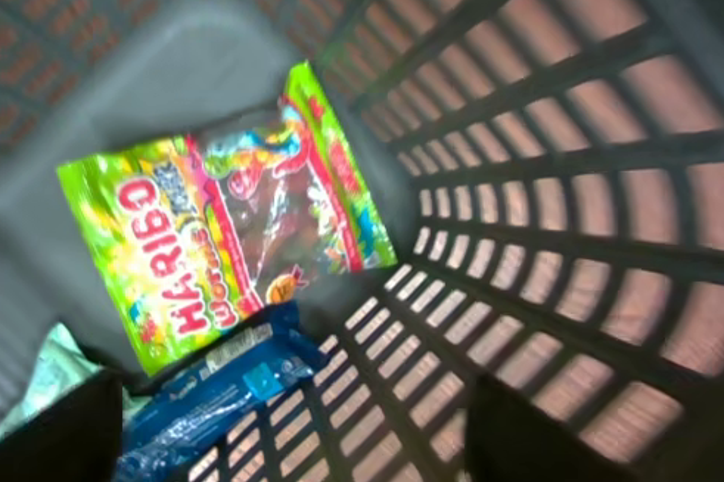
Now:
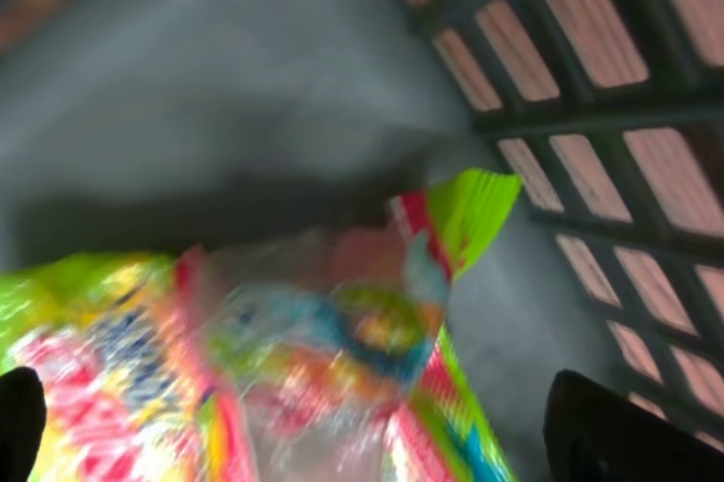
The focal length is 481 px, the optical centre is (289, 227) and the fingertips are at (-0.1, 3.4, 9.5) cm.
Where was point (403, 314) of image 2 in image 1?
[282, 129]
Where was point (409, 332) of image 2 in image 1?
[285, 134]
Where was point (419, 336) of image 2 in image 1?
[289, 134]
